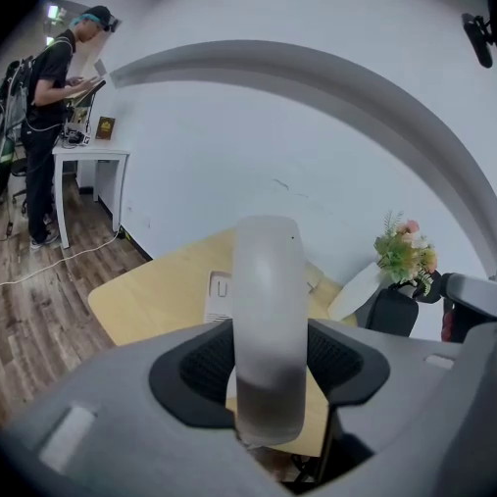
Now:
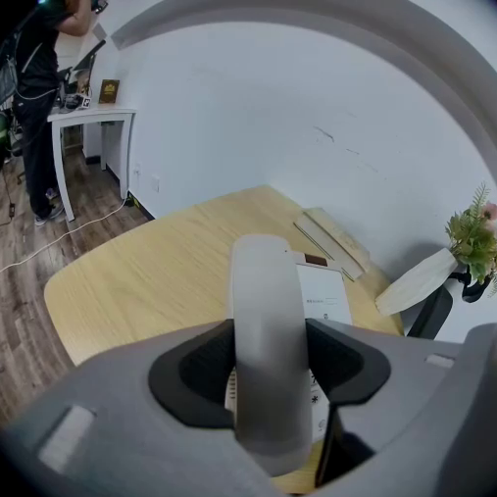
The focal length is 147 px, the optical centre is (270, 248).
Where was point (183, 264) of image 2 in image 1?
[179, 285]
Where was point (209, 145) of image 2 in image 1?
[193, 192]
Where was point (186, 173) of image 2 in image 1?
[175, 214]
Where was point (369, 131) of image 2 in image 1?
[314, 178]
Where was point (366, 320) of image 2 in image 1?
hidden
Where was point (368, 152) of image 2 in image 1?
[315, 195]
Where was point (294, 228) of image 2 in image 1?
hidden
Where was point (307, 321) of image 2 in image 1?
on the gripper
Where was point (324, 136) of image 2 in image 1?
[281, 186]
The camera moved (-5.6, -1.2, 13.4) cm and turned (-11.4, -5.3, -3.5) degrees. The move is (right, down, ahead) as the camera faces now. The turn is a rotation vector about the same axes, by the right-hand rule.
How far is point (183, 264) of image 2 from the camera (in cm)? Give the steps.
In image 1: (179, 285)
Lens distortion: too large to triangulate
Depth by eye ≈ 18.2 cm
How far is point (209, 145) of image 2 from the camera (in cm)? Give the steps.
In image 1: (193, 192)
Lens distortion: too large to triangulate
Depth by eye ≈ 55.3 cm
